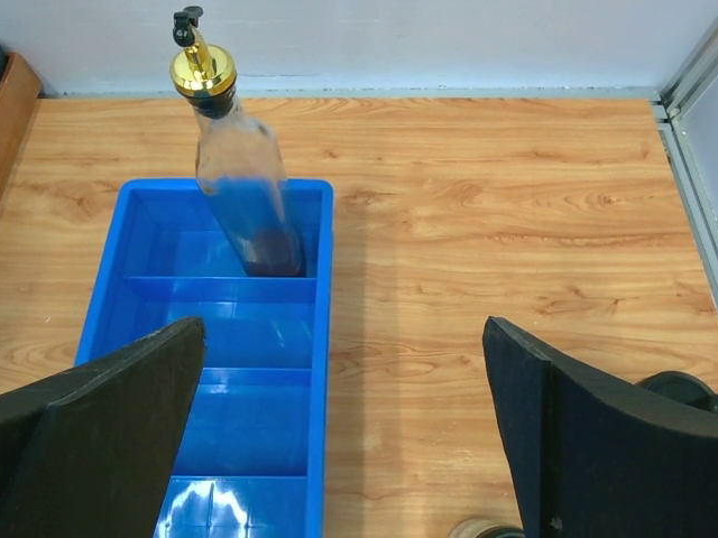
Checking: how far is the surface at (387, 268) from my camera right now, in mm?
504 millimetres
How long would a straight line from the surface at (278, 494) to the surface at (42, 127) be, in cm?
51.8 centimetres
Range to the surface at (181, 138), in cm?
57.9 centimetres
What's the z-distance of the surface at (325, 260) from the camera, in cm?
41.6 centimetres
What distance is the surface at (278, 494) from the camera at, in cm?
41.1 centimetres
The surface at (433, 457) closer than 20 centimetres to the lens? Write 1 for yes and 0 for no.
0
